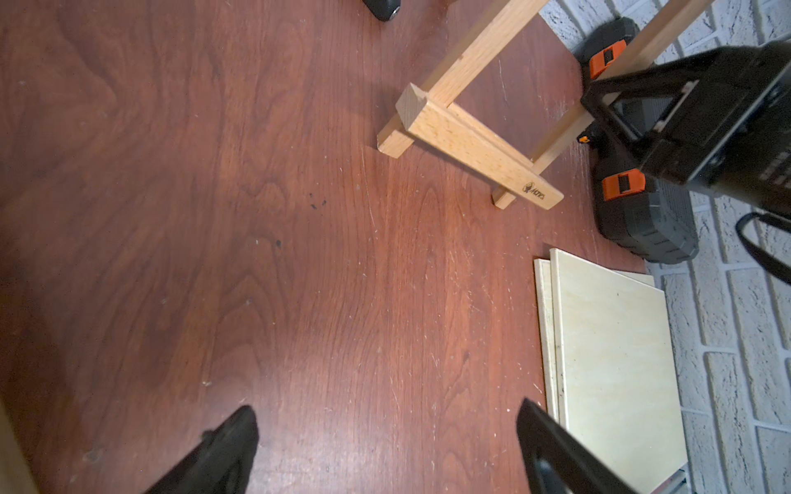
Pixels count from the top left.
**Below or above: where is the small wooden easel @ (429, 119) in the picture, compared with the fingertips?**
above

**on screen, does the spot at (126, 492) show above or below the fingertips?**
below

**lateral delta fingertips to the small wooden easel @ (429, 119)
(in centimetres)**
3 right

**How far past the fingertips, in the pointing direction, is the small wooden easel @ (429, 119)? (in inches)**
6

